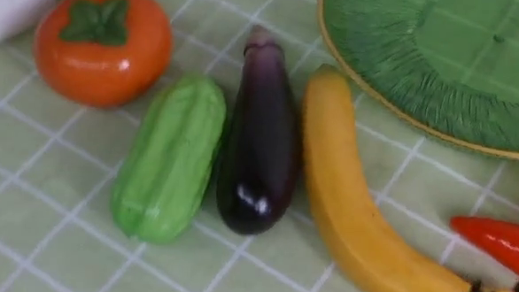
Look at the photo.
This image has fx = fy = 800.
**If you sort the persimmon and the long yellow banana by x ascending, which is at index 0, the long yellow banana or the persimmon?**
the persimmon

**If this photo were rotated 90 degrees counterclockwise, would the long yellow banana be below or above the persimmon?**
above

